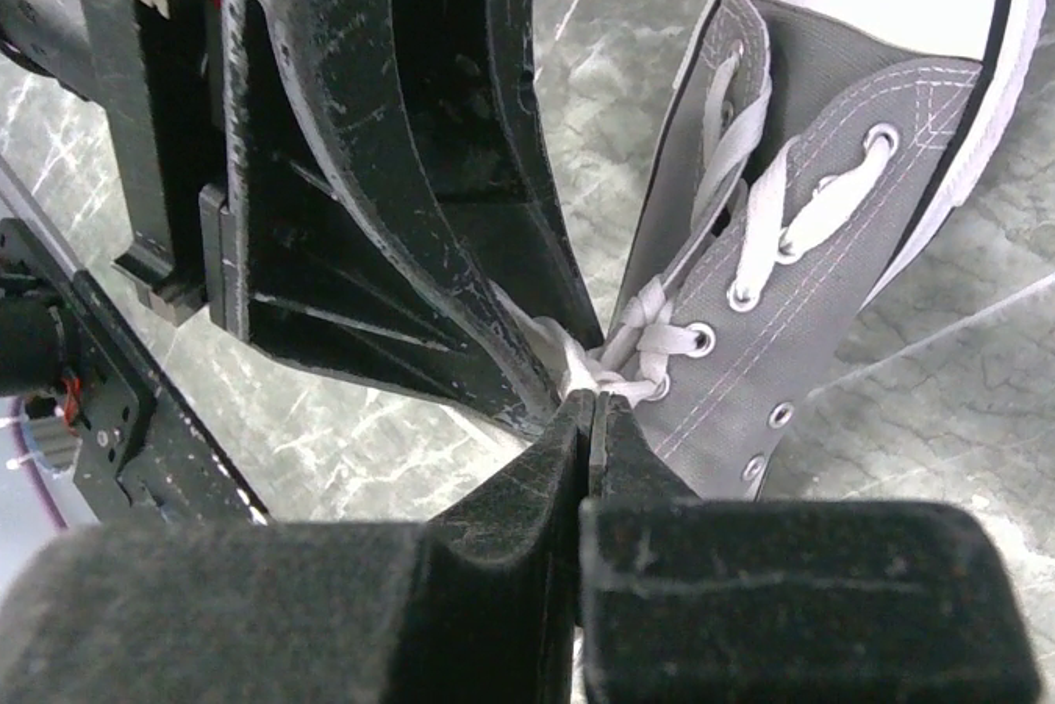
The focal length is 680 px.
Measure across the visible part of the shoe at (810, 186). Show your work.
True size ≈ 8.3 cm
Edge pixels: (673, 103), (919, 252)
Apparent size = √((919 − 673)² + (252 − 103)²) = 288 px
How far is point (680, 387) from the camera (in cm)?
17.4
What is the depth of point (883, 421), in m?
0.210
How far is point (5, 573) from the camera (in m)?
0.519
